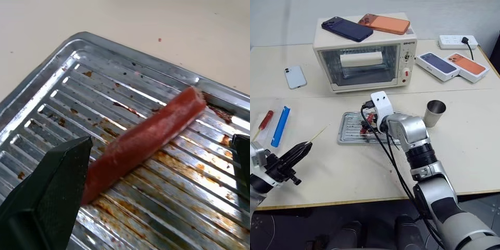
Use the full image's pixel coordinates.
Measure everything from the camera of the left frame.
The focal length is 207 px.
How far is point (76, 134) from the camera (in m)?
0.127
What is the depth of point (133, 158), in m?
0.104
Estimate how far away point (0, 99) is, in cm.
14.6
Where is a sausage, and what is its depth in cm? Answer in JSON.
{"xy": [143, 137], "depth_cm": 10.5}
